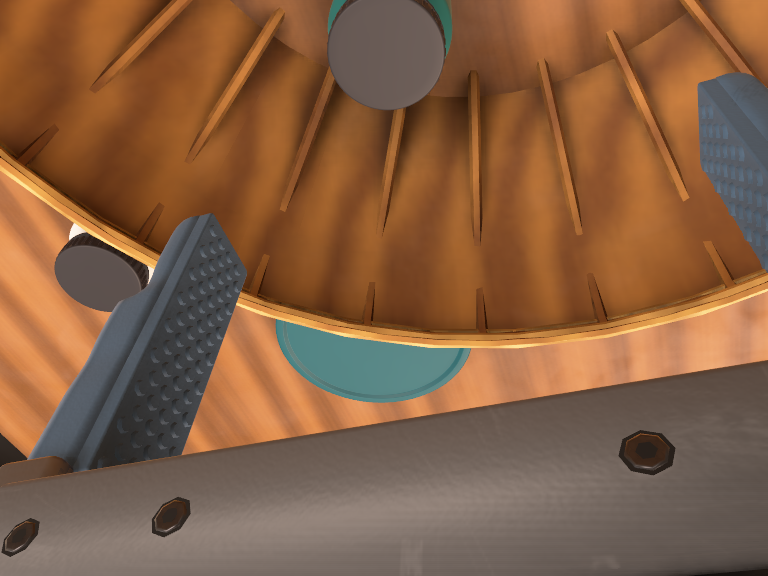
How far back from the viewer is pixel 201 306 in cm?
14.5

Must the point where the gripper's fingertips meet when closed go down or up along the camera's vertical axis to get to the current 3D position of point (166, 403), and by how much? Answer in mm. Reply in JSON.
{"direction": "down", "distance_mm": 45}

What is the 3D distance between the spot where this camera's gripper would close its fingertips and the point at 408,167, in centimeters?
19.6

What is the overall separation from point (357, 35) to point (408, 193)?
0.312ft

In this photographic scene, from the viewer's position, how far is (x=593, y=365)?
475 mm

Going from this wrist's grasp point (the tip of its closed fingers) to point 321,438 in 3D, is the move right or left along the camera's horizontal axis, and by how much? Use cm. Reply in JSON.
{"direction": "left", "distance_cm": 2.1}

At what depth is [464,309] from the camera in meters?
0.314

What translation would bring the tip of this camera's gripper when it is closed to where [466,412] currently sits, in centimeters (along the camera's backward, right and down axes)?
(8.2, -0.5, 3.6)

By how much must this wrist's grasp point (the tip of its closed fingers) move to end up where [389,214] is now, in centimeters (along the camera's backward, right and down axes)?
(-18.6, -1.1, -1.5)

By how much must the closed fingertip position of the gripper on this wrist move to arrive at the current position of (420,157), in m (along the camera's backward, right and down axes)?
(-0.193, 0.005, -0.046)

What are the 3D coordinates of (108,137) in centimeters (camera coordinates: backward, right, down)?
(-29.7, -12.5, -6.8)

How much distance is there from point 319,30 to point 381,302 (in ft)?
0.471

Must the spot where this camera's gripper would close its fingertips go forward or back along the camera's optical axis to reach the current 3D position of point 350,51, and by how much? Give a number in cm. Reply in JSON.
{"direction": "forward", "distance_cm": 11.8}

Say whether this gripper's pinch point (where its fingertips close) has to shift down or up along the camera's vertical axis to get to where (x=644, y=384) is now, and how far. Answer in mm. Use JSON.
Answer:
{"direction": "down", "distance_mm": 33}

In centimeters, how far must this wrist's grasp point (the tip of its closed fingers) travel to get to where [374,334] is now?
14.4

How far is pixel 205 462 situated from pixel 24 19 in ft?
0.894

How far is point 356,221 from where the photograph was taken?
336 mm

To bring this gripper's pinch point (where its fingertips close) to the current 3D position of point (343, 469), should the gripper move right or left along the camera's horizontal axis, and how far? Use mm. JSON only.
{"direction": "left", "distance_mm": 18}

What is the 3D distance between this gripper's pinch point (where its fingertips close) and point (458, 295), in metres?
0.171

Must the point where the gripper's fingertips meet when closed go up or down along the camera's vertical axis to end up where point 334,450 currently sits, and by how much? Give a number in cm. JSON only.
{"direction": "down", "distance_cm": 4.1}
